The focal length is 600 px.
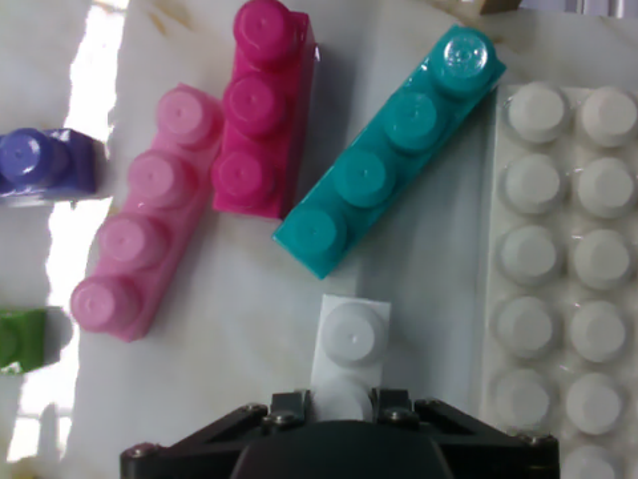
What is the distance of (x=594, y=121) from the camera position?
25.8cm

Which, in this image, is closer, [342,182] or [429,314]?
[342,182]

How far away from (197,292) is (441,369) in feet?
0.43

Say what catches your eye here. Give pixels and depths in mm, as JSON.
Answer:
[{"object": "teal brick", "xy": [390, 151], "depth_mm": 260}]

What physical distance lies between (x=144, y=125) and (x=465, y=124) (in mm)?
166

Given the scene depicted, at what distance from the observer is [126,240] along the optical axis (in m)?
0.28

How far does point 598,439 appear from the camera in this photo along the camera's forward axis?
26.5 centimetres

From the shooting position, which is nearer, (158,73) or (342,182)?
(342,182)

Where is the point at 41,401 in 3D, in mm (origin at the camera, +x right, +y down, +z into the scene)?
(-143, 83, 321)

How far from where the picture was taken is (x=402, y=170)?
10.39 inches

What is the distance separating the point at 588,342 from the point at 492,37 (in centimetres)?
15.7

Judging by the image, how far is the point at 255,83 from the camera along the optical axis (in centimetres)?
25.3

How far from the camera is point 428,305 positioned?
0.30 m

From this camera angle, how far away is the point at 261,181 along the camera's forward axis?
0.832ft

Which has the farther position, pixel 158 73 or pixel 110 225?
pixel 158 73

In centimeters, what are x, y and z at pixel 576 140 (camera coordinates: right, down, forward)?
(11.6, -4.5, 26.6)

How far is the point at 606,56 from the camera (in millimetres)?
298
